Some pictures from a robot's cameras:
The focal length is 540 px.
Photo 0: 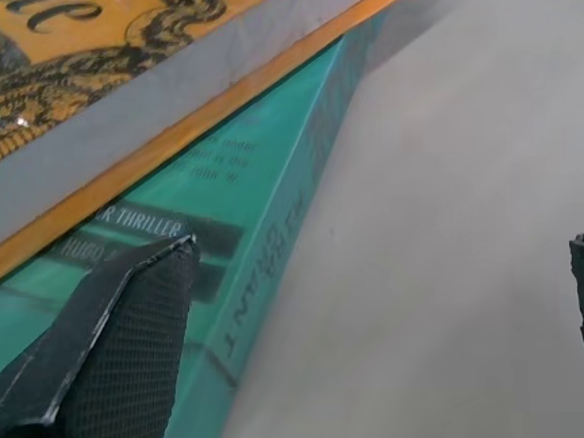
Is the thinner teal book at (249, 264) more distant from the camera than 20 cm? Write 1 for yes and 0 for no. 0
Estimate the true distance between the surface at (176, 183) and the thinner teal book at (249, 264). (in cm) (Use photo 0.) 3.4 cm
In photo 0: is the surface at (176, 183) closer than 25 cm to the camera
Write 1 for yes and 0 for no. 1
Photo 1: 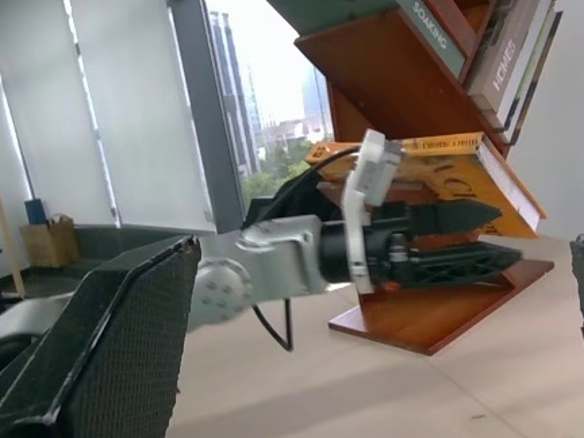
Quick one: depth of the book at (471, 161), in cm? 42.4 cm
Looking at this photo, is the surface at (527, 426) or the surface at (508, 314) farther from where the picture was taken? The surface at (508, 314)
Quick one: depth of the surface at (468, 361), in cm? 48.8 cm
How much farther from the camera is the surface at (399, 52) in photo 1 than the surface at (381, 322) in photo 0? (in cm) 36.1 cm
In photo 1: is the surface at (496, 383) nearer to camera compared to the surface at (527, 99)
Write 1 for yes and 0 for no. 1
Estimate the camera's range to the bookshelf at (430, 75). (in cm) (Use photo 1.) 51.5 cm
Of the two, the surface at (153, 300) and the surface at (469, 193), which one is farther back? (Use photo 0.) The surface at (469, 193)
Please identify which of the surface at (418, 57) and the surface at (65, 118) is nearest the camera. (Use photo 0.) The surface at (65, 118)
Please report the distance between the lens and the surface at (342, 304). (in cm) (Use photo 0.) 15.1 cm
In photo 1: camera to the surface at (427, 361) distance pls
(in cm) 50.4 cm
